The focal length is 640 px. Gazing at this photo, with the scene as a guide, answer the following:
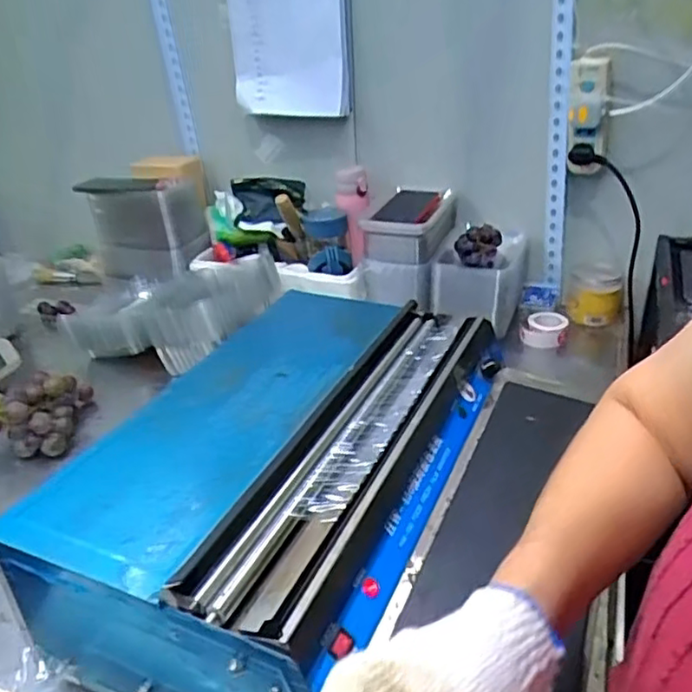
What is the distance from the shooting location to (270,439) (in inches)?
23.19

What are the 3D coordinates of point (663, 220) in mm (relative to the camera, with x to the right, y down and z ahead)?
(523, -206, 1058)

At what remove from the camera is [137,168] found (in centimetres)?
117.8

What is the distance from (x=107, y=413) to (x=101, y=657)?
508 mm

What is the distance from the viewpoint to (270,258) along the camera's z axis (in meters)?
1.094

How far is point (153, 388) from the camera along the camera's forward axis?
103.4 cm

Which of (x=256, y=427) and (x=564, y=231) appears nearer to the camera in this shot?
(x=256, y=427)

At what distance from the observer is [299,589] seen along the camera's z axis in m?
0.421

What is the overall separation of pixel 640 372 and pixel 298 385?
1.146 ft

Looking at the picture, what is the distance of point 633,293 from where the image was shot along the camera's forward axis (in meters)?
1.093

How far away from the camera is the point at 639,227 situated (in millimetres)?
1070

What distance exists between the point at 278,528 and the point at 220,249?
31.29 inches

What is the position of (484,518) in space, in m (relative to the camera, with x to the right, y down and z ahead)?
(0.123, 0.154, 0.573)

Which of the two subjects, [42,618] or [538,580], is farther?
[42,618]

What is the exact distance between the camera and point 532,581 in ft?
0.997

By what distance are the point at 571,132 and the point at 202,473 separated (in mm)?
807

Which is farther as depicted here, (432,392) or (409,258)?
(409,258)

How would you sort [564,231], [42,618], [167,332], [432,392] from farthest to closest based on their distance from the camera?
[564,231]
[167,332]
[432,392]
[42,618]

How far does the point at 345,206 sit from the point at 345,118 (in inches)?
6.39

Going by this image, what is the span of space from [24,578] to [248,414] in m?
0.232

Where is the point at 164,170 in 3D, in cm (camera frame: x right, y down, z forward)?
(-33.2, -32.1, 117.3)

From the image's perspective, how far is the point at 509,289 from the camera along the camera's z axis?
1.061 m

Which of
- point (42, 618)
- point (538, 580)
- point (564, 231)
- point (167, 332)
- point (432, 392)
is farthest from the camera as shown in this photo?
point (564, 231)
